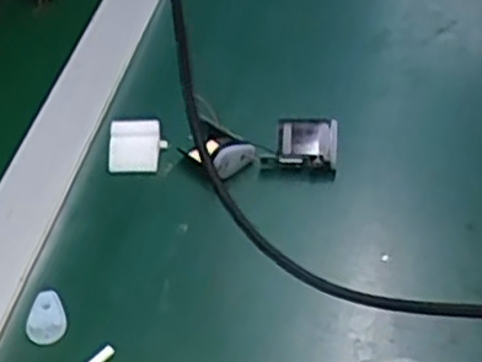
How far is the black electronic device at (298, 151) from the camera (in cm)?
54.0
